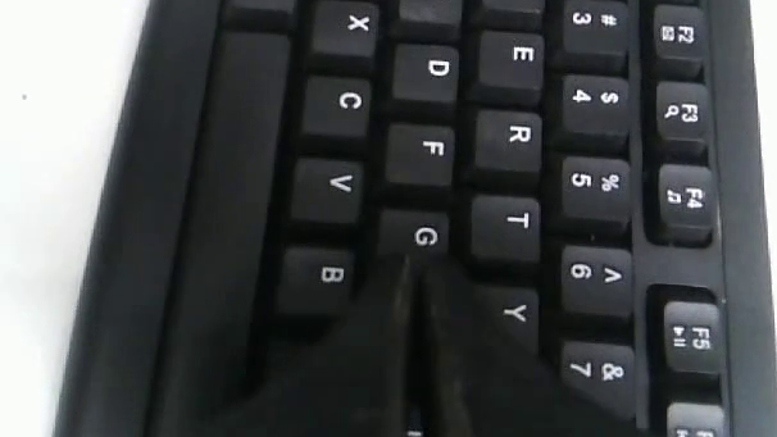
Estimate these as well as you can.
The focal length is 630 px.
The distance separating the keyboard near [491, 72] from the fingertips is 59 millimetres.
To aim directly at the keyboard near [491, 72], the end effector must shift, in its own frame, up.
